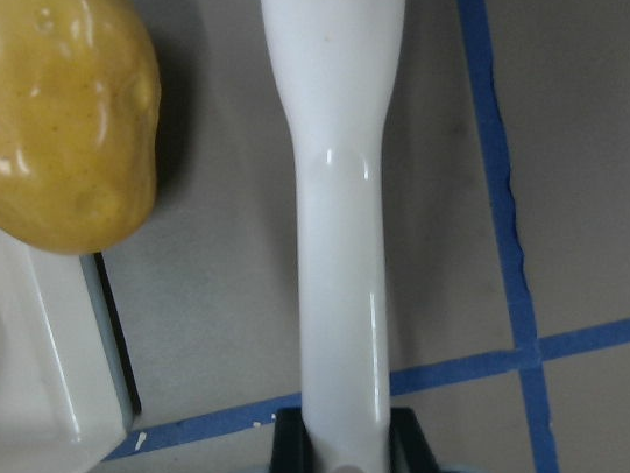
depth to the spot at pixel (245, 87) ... 19.6 cm.
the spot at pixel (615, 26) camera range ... 20.1 cm.
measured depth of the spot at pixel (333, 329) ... 13.7 cm.
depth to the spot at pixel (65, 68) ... 15.1 cm.
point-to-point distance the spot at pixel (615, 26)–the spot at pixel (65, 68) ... 18.9 cm.
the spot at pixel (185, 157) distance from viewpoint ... 19.9 cm.
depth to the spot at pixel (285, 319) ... 20.8 cm.
